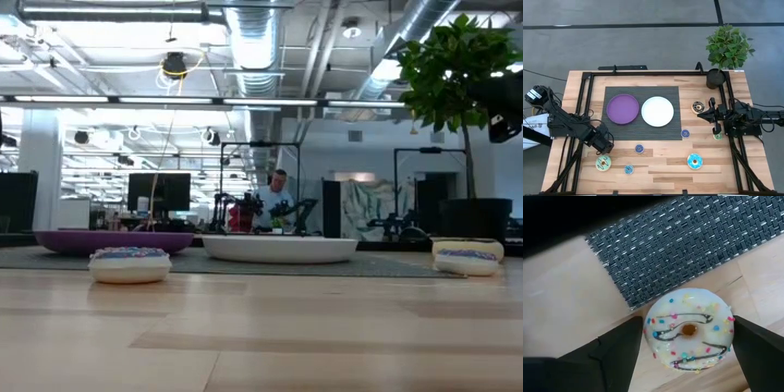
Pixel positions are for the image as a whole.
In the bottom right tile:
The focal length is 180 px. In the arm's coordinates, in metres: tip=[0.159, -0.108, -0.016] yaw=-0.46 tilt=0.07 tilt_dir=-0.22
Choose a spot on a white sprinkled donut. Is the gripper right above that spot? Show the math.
White sprinkled donut: at (689, 337)
Where the gripper would land: (686, 324)
Offset right in the image ≈ -0.002 m
Offset up in the image ≈ 0.004 m
Image right, in the arm's axes = (cos(yaw), sin(yaw)) = (cos(-0.46), sin(-0.46)) = (0.896, -0.444)
Image up, in the arm's axes = (-sin(yaw), cos(yaw)) = (0.444, 0.896)
Move = offset right × image right + offset up × image up = -0.002 × (0.896, -0.444) + 0.004 × (0.444, 0.896) = (0.000, 0.004) m
Target = tip + move = (0.159, -0.108) + (0.000, 0.004) = (0.159, -0.104) m
Distance to move = √(0.000² + 0.004²) = 0.004 m
Lined up (within 0.02 m)? 0.004 < 0.02, so yes
